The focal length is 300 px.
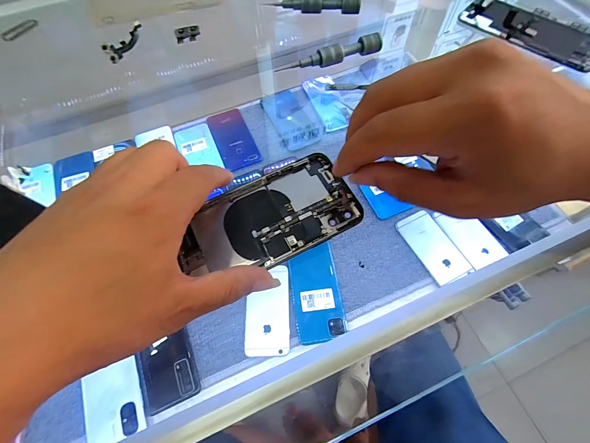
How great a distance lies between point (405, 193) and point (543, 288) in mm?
1544

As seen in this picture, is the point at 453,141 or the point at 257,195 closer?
the point at 453,141

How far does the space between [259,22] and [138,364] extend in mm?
750

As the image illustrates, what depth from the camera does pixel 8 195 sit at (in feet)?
0.769

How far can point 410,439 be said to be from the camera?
0.476m

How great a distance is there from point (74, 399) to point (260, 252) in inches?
16.04

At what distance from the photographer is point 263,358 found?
42.8cm

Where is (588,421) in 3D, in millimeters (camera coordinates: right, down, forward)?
(990, 674, 998)

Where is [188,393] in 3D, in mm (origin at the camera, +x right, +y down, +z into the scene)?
(-146, 235, 405)

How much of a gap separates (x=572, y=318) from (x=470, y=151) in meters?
1.545

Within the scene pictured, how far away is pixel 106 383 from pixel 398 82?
0.510 m

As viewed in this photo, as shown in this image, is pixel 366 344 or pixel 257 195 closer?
pixel 366 344

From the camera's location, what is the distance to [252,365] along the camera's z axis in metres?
0.428

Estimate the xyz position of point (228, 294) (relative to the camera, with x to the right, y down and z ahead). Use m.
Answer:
(-0.039, 0.043, 0.175)

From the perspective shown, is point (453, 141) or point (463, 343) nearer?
point (453, 141)

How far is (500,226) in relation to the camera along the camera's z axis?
0.503 metres

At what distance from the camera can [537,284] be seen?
51.65 inches

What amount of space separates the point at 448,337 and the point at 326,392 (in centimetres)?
47.1

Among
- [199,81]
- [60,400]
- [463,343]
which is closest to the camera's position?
[60,400]

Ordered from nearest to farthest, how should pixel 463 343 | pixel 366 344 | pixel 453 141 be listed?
pixel 453 141 → pixel 366 344 → pixel 463 343

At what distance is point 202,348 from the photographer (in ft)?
1.439

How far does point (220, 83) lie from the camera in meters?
0.766

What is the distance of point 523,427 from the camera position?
911 millimetres
